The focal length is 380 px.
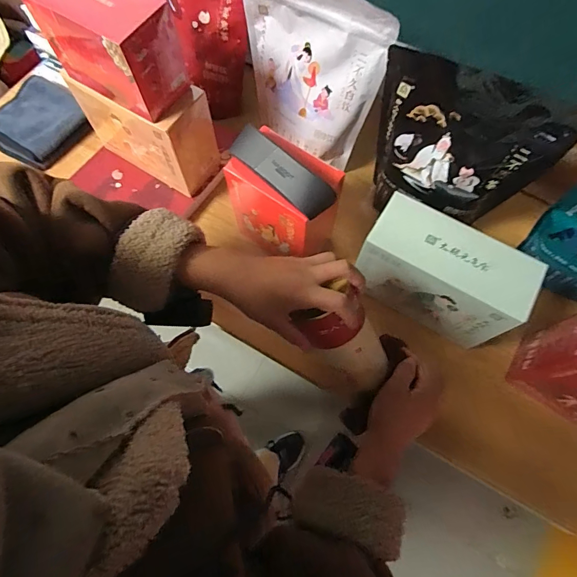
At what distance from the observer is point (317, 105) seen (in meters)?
0.575

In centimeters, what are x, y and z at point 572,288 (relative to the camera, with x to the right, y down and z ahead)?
(43.0, 0.0, 57.8)

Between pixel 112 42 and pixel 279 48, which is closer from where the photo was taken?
pixel 112 42

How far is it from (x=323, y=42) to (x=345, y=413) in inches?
19.37

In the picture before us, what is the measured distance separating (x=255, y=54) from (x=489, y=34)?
1.114ft

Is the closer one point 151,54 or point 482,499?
point 151,54

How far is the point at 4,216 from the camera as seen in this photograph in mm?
310

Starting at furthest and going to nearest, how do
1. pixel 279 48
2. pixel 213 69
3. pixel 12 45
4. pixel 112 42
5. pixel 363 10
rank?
pixel 12 45 > pixel 213 69 > pixel 279 48 > pixel 363 10 > pixel 112 42

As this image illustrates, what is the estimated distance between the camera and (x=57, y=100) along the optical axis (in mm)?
697

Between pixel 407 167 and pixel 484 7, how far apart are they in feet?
0.764

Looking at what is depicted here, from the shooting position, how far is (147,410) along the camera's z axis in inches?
9.16

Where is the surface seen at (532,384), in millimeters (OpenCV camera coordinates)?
(331, 130, 517)

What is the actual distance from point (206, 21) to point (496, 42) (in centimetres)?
43.1

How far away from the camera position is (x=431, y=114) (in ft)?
1.582

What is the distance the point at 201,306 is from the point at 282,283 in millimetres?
102

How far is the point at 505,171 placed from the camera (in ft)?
1.547

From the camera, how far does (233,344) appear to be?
1.389 meters

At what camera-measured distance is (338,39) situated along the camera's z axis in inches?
19.79

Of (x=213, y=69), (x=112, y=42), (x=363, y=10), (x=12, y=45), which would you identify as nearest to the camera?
(x=112, y=42)

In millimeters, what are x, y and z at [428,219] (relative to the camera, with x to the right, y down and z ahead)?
(178, -88, 484)

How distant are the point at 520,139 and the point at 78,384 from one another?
1.622 ft

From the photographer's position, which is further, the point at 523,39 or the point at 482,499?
the point at 482,499

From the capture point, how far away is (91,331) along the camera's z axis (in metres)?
0.258
